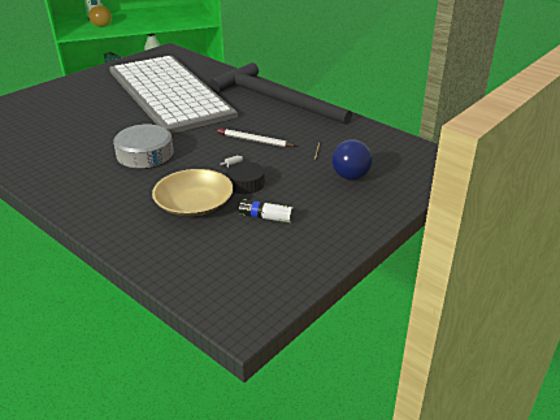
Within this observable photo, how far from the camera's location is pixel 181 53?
4.162 ft

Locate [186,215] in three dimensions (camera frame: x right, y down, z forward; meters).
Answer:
(-0.121, 0.007, 0.763)

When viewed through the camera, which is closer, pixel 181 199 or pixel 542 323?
pixel 542 323

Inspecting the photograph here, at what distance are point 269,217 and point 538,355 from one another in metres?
0.440

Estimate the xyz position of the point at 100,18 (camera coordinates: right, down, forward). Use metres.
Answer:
(-0.630, -0.674, 2.105)

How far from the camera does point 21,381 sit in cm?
165.1

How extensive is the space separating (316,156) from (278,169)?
6.8 cm

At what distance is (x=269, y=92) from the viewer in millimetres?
1073

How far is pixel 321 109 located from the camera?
1.010 meters

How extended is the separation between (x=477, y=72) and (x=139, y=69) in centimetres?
154.0

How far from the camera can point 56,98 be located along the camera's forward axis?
1089 millimetres

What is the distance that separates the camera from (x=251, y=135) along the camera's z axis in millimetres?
950

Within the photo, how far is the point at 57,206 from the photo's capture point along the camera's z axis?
2.664ft

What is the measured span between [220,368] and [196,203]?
977mm

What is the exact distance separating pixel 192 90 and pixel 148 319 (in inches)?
38.11

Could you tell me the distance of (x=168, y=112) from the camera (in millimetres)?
1003

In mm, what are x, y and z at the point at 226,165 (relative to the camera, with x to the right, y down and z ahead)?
(-80, -67, 891)

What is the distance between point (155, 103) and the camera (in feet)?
3.385

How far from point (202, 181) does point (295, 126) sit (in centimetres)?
23.1
